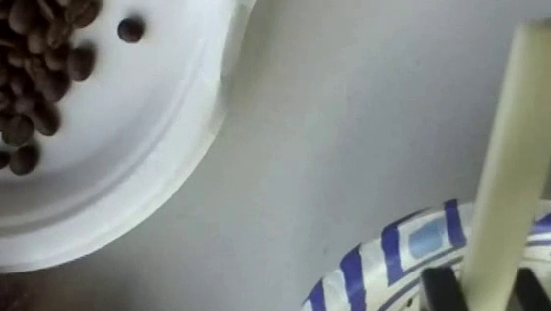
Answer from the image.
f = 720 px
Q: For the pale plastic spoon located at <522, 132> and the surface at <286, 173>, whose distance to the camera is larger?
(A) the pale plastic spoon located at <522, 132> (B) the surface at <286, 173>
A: (B)
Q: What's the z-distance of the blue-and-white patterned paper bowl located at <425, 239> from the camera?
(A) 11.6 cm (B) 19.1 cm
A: (B)
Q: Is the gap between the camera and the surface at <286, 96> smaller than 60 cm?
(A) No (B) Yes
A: (B)
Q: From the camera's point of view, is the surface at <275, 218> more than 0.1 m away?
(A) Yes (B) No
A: (A)
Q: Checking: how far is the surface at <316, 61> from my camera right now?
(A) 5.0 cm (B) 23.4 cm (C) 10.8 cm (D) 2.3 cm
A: (B)
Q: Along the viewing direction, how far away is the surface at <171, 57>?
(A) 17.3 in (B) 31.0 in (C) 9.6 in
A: (C)
